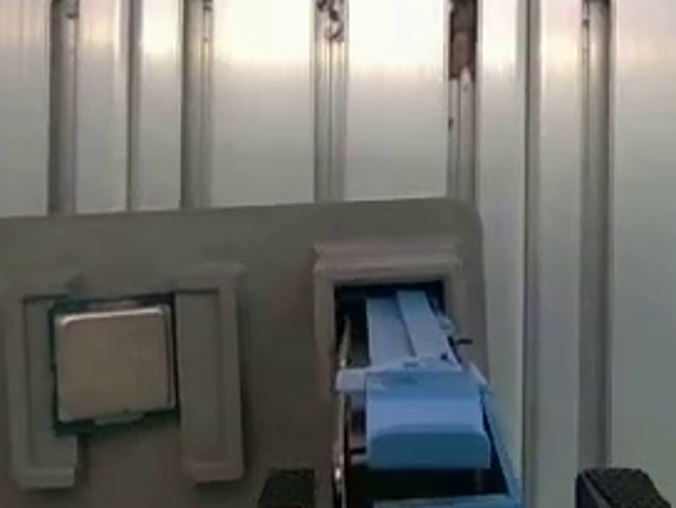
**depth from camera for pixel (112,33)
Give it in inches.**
11.6

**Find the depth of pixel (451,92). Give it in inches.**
11.8

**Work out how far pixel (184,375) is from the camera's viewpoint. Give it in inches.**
11.3

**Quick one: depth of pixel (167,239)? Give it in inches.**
11.4

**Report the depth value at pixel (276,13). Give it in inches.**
11.5

